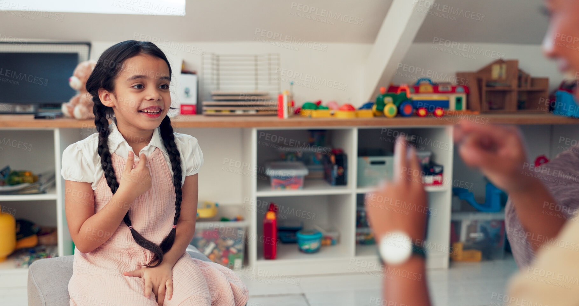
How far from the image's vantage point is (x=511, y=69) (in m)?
2.71

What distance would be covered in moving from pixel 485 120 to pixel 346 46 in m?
0.91

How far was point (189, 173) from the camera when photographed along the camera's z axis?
1279mm

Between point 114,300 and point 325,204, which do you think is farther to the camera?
point 325,204

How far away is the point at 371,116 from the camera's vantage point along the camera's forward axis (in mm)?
2309

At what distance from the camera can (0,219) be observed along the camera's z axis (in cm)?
213

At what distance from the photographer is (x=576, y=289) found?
41cm

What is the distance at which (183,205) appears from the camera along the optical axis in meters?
1.26

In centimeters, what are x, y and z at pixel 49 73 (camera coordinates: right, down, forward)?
(-127, -42, 245)

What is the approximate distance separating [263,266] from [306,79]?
1.10 metres

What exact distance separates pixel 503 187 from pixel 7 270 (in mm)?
2257

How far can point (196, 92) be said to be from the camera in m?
2.51

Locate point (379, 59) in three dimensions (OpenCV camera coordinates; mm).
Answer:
(492, -509, 2526)

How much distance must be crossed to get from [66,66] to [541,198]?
244cm

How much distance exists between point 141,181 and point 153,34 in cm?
166

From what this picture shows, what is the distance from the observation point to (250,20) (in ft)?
8.26

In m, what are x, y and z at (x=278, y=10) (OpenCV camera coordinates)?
(-0.06, -0.76, 2.48)

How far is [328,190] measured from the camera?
2314 millimetres

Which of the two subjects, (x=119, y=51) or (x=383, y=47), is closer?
(x=119, y=51)

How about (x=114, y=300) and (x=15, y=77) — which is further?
(x=15, y=77)

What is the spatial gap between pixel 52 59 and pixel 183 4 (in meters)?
0.75
